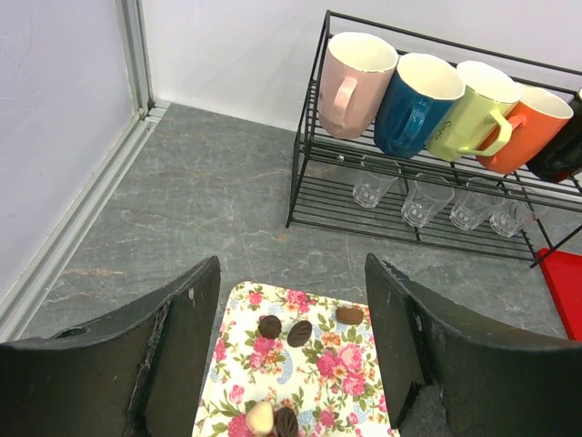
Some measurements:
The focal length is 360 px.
Input: Before grasping the tray at (x=328, y=380), should you move the gripper right? Format: JSON
Output: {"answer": true}
Input: If the gripper moves 9 cm in the direction it points, is it still short of the tan round chocolate at (x=350, y=316), or not? Format: JSON
Output: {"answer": true}
Input: How far ahead of the fingertips is the tray at (x=328, y=380), measured along the gripper's pointing direction? Use cm. Round it. Format: JSON
Output: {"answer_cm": 4}
Input: For the tan round chocolate at (x=350, y=316), what's the left/right correction for the gripper? Use cm. Round it. Format: JSON Use signs: + is right.
Output: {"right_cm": 7}
